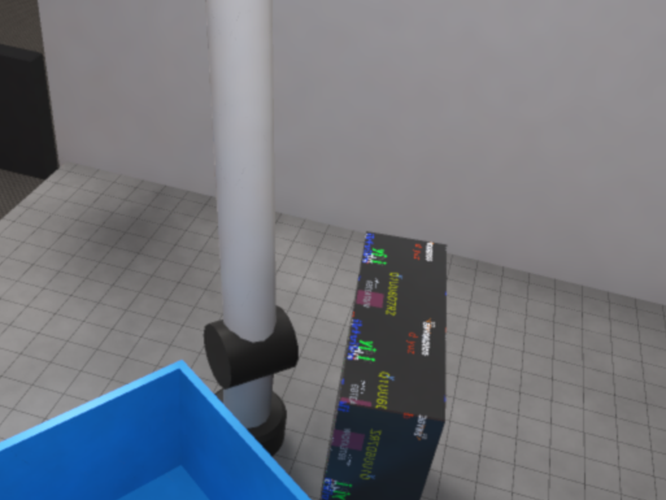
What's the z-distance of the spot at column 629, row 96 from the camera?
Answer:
approx. 774 millimeters
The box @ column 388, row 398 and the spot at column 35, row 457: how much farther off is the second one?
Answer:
approx. 81 millimeters
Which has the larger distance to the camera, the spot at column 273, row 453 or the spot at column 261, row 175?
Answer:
the spot at column 273, row 453
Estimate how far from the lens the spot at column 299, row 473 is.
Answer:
approx. 632 millimeters
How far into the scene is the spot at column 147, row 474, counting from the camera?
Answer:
approx. 595 millimeters
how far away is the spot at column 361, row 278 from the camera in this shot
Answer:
approx. 505 millimeters
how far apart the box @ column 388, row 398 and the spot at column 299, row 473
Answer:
approx. 248 millimeters
